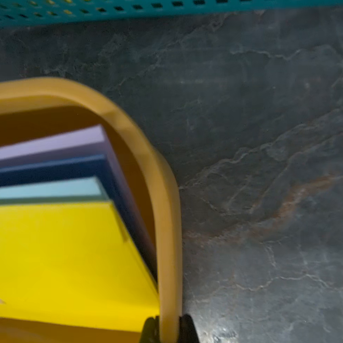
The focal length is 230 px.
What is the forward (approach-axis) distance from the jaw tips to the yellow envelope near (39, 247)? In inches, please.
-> 0.5in
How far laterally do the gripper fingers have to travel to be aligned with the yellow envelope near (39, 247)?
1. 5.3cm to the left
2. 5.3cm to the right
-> 1
